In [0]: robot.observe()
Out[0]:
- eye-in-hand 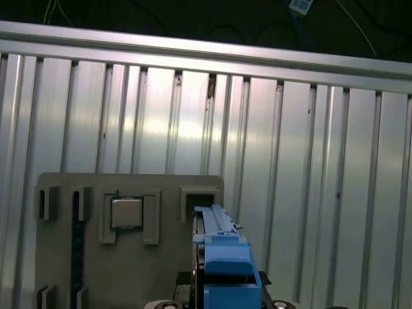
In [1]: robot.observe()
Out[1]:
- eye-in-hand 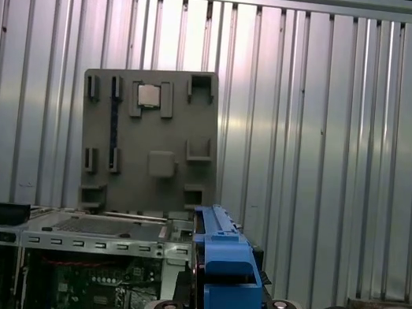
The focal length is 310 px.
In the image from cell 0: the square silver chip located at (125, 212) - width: 1.3 inches
